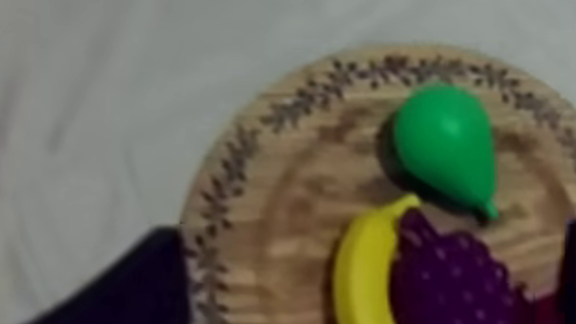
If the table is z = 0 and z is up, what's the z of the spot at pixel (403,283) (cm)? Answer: The spot at pixel (403,283) is 3.8cm above the table.
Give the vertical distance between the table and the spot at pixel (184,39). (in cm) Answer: The spot at pixel (184,39) is 0.0cm above the table.
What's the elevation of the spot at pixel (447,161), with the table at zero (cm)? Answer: Relative to the table, the height of the spot at pixel (447,161) is 4.6cm.
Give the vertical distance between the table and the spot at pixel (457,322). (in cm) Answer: Relative to the table, the height of the spot at pixel (457,322) is 4.4cm.
